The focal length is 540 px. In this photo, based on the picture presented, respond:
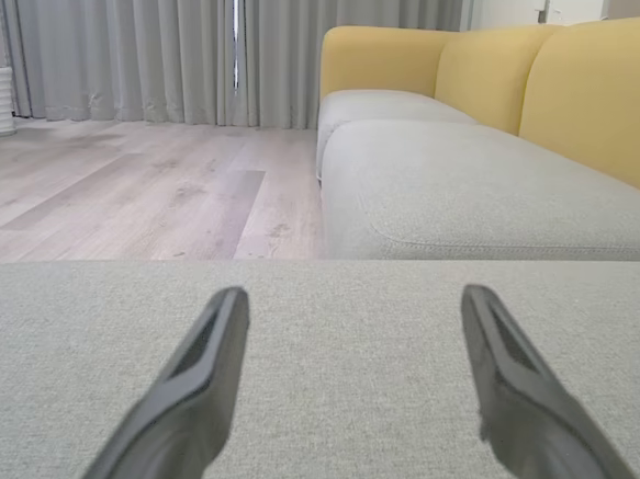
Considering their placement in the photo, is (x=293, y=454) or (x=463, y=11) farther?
(x=463, y=11)

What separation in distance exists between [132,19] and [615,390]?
3860 millimetres

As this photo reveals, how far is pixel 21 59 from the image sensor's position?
362.7cm

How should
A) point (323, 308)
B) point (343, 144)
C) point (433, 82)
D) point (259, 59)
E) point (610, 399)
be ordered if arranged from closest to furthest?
point (610, 399) < point (323, 308) < point (343, 144) < point (433, 82) < point (259, 59)

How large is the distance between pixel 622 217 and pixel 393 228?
13.04 inches

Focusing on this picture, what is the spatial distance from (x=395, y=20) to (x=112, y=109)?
6.563 ft

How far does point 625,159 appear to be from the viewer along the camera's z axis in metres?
1.085

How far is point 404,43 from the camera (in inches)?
107.79

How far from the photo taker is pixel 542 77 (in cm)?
153.1

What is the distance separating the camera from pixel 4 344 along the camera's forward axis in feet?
1.138

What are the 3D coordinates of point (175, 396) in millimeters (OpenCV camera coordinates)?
(-21, 23, 77)

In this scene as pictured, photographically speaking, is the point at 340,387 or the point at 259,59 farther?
the point at 259,59

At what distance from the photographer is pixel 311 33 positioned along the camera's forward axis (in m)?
3.590

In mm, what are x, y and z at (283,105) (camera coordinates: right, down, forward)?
(-242, -919, 3735)

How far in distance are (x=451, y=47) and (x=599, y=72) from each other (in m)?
1.405

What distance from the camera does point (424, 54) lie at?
274.3 centimetres

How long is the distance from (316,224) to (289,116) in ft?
6.986

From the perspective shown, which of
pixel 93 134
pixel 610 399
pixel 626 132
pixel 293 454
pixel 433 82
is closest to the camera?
pixel 293 454

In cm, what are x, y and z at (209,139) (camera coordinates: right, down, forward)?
(-63.5, -57.7, 316.0)

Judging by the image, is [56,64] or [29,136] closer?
[29,136]

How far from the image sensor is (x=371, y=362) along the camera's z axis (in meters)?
0.321

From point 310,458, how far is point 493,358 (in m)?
0.190

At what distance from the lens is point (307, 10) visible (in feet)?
11.617
